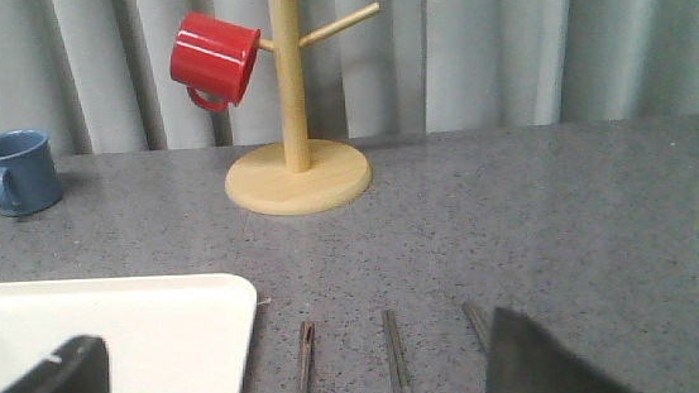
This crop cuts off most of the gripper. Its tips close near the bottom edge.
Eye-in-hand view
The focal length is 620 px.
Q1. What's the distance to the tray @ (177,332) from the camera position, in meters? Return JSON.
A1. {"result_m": 0.441}

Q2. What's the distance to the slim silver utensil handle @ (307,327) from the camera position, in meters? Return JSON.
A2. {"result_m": 0.431}

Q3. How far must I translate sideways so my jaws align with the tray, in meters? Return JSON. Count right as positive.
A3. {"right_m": -0.085}

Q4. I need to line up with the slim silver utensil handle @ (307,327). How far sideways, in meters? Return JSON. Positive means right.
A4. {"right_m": 0.007}

